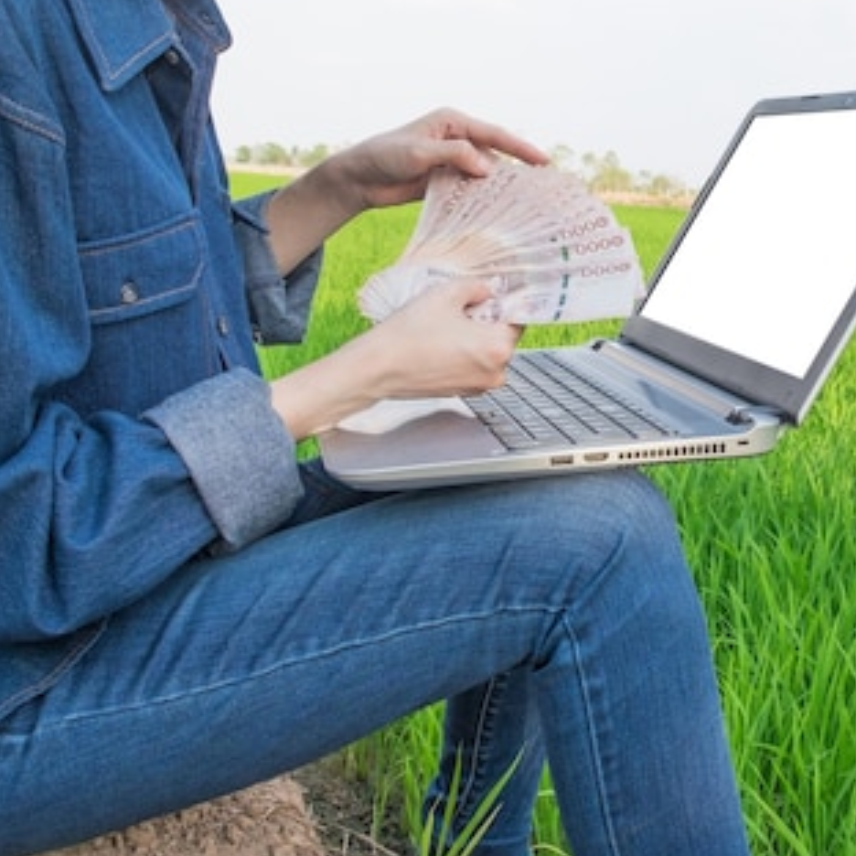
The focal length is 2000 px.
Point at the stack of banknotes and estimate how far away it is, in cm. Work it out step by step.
Pixel: (517, 248)
Edge pixels: (369, 278), (635, 253)
Size in pixels = √((635 − 369)² + (278 − 253)²) = 267 px
Real size ≈ 16.3 cm
Distance from the camera = focal length × real size / size in pixels = 2000 × 16.3 / 267 = 122.1 cm
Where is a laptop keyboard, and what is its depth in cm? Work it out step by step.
Pixel: (558, 407)
Edge pixels: (467, 396), (673, 432)
Size in pixels = √((673 − 467)² + (432 − 396)²) = 209 px
Real size ≈ 13.2 cm
Distance from the camera = focal length × real size / size in pixels = 2000 × 13.2 / 209 = 126.3 cm
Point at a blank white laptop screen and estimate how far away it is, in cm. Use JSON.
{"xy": [805, 251], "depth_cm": 132.6}
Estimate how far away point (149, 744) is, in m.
1.014
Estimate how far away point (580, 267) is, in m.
1.194
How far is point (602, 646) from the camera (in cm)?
104.2
